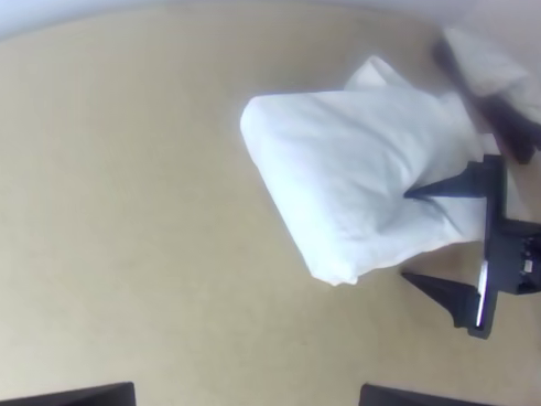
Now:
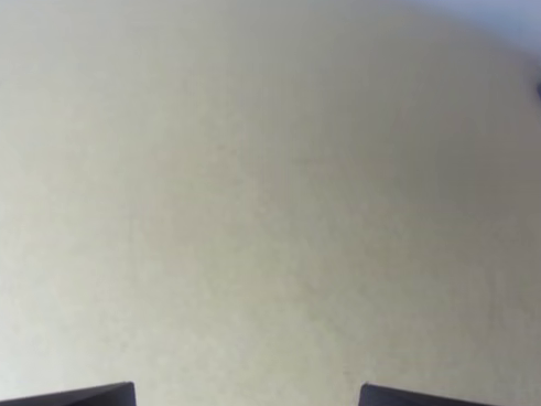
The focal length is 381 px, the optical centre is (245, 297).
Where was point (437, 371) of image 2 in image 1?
out of view
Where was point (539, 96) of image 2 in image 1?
[437, 60]
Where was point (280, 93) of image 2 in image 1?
[97, 187]
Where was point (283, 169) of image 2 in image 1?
[107, 282]
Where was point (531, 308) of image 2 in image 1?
[437, 327]
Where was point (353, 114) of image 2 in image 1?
[182, 182]
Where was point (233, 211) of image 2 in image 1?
[64, 345]
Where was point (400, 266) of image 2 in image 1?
[254, 346]
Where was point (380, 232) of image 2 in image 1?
[225, 316]
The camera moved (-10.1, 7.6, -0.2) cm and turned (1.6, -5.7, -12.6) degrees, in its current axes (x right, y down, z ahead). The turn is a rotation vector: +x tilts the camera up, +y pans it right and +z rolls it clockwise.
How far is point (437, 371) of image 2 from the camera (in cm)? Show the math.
Match in image 1: out of view, so can't triangulate
Depth ≈ 28.6 cm
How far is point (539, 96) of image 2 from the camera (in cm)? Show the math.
Match in image 1: (437, 60)
Lens distortion: too large to triangulate
Depth ≈ 49.1 cm
